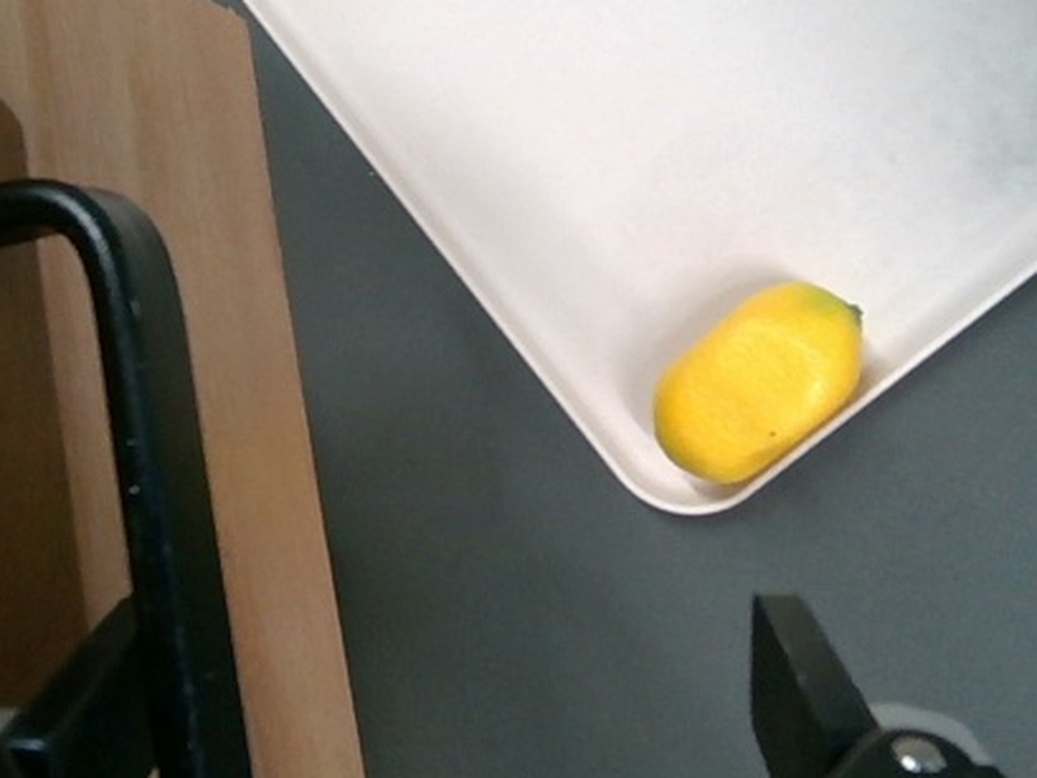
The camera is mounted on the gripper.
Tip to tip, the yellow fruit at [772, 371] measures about 0.08 m.
